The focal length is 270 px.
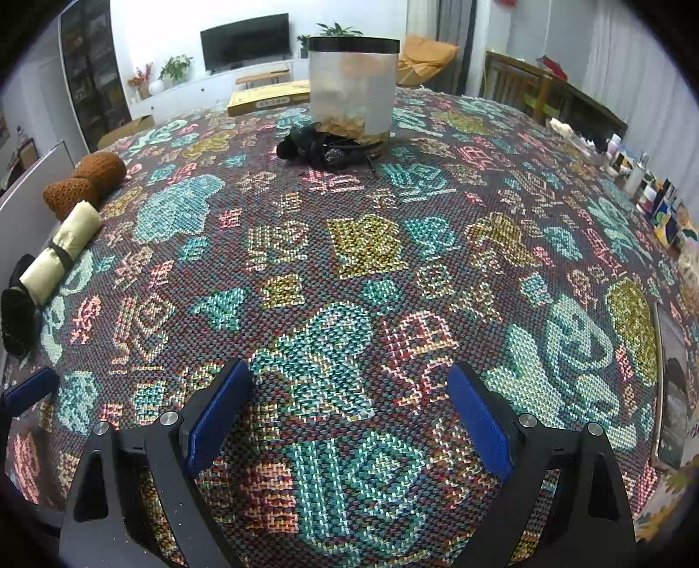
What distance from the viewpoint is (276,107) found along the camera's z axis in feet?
1.137

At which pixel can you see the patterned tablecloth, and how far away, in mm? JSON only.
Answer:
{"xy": [367, 244], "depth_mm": 160}

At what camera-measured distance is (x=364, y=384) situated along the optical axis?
111mm

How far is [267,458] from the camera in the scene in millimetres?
91

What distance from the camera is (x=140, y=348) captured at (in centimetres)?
11.6

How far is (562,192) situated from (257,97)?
18.06 inches

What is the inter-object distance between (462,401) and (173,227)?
21.7cm

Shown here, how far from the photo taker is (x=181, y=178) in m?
0.221

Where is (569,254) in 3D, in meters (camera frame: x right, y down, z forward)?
(0.184, -0.028, 0.164)

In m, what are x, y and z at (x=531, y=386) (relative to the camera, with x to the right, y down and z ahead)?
(0.091, 0.048, 0.104)

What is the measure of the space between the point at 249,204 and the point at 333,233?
2.91 inches

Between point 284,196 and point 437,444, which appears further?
point 284,196

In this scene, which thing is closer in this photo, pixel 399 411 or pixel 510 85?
pixel 399 411

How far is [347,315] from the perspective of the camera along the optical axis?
13.2cm

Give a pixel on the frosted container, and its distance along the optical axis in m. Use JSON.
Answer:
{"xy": [353, 85], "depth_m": 0.182}

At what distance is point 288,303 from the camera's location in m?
0.135

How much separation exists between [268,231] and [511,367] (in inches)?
6.42

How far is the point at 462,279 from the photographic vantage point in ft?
0.474

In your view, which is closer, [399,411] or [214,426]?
[214,426]
